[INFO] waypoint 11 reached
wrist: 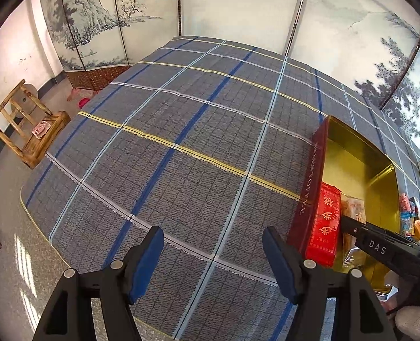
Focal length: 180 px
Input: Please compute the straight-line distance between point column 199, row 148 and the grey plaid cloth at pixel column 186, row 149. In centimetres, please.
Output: Straight line: 1.8 cm.
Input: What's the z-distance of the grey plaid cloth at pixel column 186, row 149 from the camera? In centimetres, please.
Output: I'd say 23.4 cm.
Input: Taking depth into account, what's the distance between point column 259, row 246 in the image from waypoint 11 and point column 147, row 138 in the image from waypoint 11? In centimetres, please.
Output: roughly 20.5 cm
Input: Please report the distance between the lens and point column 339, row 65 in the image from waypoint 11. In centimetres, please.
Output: About 47.1 cm from the camera.
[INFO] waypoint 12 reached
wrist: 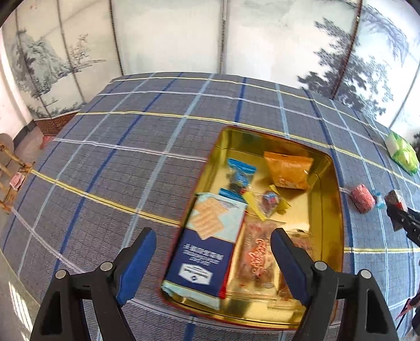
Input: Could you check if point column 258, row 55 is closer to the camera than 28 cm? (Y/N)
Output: N
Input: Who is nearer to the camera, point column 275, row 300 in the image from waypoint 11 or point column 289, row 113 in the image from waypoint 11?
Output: Going with point column 275, row 300 in the image from waypoint 11.
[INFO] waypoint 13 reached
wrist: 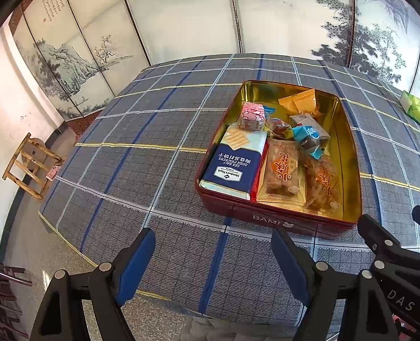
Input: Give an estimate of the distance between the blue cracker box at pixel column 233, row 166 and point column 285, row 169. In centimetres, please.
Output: roughly 6.2 cm
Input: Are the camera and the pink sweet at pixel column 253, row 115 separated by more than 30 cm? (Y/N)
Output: N
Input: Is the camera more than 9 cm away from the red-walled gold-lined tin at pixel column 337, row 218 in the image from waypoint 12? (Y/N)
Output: Y
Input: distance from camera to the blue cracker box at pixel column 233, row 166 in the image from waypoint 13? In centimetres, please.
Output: The depth is 19.9 cm.
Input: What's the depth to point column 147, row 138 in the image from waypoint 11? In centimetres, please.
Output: I'd say 24.3 cm.
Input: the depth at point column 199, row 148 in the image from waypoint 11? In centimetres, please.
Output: Approximately 23.6 cm.
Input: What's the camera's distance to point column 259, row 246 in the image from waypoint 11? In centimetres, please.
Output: The camera is 17.4 cm from point column 259, row 246 in the image from waypoint 11.
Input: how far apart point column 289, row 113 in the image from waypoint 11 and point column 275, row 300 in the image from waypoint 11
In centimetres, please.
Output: I'd say 29.5 cm.
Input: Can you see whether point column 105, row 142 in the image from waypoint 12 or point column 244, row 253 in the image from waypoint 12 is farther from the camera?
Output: I'd go with point column 105, row 142 in the image from waypoint 12.
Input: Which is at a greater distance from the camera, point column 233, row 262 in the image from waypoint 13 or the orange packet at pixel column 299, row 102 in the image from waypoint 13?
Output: I think the orange packet at pixel column 299, row 102 in the image from waypoint 13.
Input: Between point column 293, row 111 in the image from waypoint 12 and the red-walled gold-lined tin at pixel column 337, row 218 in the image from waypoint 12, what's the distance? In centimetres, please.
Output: About 30.2 cm, straight-line.
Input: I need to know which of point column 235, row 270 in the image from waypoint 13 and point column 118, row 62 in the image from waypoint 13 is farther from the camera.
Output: Point column 118, row 62 in the image from waypoint 13 sits farther back.
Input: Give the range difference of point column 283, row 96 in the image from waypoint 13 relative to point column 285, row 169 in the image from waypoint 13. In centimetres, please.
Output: by 8.8 cm
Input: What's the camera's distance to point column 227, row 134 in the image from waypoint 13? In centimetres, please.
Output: Close to 23.1 cm.
